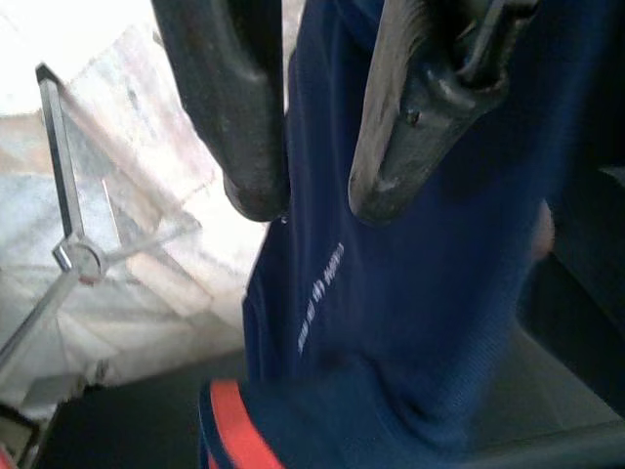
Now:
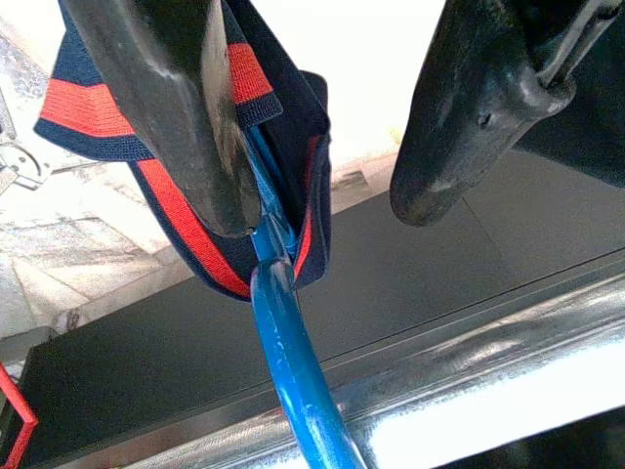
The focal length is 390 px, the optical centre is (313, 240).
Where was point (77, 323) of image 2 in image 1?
[106, 373]
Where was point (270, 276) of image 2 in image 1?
moved
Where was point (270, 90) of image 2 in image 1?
moved
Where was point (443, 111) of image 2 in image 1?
on the gripper
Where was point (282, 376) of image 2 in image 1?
moved
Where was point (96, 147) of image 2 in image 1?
moved
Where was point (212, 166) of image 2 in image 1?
on the gripper
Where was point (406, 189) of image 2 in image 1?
on the gripper
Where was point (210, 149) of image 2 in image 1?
on the gripper
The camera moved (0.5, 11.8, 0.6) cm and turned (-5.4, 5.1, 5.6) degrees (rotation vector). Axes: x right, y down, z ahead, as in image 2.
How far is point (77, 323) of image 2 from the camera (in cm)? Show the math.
Same point in image 1: (106, 373)
Lens distortion: small
With the camera's turn undone = (106, 373) rotated by (5.4, -5.1, -5.6) degrees = (79, 360)
Shift in y = 360 - 323 = 37 px
Pixels from centre = 360 - 240 = 120 px
Depth = (focal length * move down - pixels from centre * move ahead) / shift = (390 * 11.8 - 120 * 0.6) / 37 = (4602 - 72) / 37 = 4530 / 37 = 122.4 cm
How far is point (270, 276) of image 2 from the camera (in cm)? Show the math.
Same point in image 1: it moved, so can't triangulate
Depth ~ 9.8 cm
